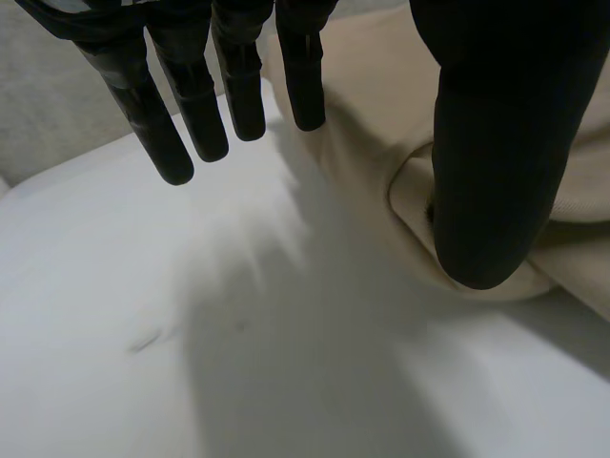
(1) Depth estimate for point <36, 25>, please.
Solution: Approximately 22 in.
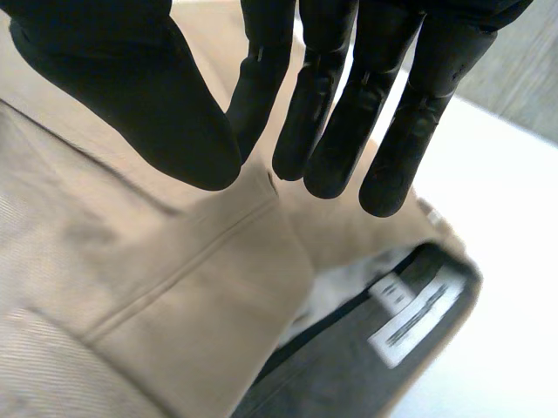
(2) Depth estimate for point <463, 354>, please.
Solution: Approximately 11 in.
